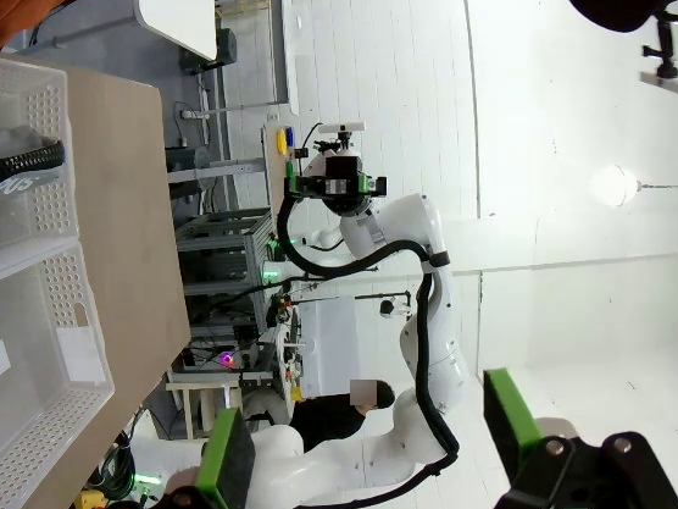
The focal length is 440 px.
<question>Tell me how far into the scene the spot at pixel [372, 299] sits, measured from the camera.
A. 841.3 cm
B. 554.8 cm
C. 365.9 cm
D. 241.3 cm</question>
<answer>C. 365.9 cm</answer>
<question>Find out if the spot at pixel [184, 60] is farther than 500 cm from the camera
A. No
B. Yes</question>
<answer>A. No</answer>
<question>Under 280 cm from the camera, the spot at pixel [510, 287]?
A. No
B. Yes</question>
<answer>A. No</answer>
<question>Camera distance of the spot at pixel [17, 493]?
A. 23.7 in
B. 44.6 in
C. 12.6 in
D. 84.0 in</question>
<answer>C. 12.6 in</answer>
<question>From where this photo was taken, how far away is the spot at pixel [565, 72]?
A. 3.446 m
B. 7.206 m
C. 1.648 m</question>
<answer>A. 3.446 m</answer>
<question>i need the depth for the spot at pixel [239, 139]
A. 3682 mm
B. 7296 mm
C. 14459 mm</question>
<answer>A. 3682 mm</answer>
